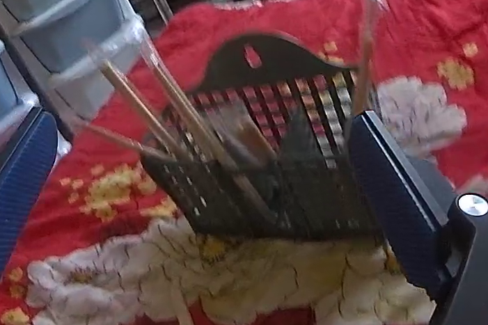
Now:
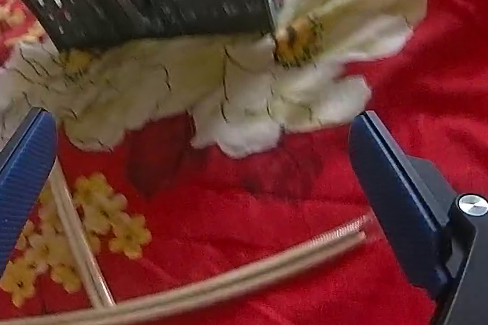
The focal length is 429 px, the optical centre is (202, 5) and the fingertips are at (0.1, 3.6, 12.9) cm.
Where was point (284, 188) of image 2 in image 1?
out of view
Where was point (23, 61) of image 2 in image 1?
[161, 236]
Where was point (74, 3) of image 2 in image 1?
[217, 204]
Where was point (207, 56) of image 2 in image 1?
[331, 262]
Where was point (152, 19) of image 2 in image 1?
[283, 222]
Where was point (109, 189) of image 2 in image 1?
out of view
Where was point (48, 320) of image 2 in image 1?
out of view
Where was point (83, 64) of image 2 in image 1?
[219, 251]
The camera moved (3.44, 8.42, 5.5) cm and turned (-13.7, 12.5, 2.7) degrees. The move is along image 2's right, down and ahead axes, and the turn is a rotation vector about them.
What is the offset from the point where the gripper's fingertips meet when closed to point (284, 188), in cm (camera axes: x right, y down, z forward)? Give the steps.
In image 1: out of view, so can't triangulate
Estimated depth ≈ 18.6 cm
Right of the camera ≈ 3.8 cm
Down from the camera ≈ 8.6 cm
Offset = (right, down, depth) - fingertips = (3.8, 8.6, 18.6) - (0.1, 3.6, 12.9) = (3.7, 5.0, 5.7) cm
Is that point where the fingertips would close? no
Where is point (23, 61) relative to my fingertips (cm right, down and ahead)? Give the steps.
In image 1: (161, 236)
Lens distortion: too large to triangulate
Estimated depth ≈ 32.6 cm
Right of the camera ≈ -14.6 cm
Down from the camera ≈ 4.6 cm
Offset = (right, down, depth) - fingertips = (-14.6, 4.6, 32.6) - (0.1, 3.6, 12.9) = (-14.7, 1.0, 19.7) cm
Is that point where the fingertips would close? no
